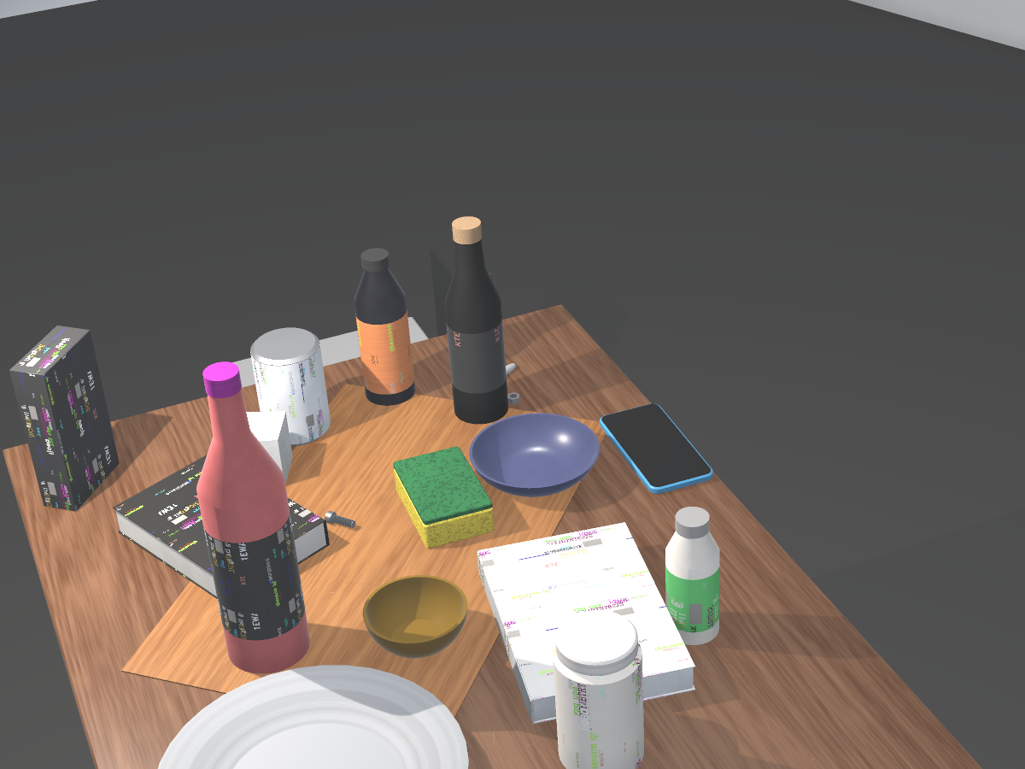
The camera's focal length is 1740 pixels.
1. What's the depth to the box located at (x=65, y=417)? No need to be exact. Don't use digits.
one hundred seventy-seven centimetres
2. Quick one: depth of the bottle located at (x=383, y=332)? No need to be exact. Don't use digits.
one hundred eighty-nine centimetres
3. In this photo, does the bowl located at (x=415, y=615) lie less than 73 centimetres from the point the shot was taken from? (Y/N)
N
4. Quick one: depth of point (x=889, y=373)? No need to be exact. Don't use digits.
three hundred sixty-seven centimetres
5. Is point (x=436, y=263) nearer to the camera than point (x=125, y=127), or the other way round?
point (x=436, y=263)
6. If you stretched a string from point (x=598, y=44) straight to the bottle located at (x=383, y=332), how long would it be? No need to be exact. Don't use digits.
three hundred fifty-eight centimetres
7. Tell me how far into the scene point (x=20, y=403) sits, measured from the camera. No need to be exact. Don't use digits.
one hundred seventy-five centimetres
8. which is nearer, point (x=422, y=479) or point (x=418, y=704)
point (x=418, y=704)
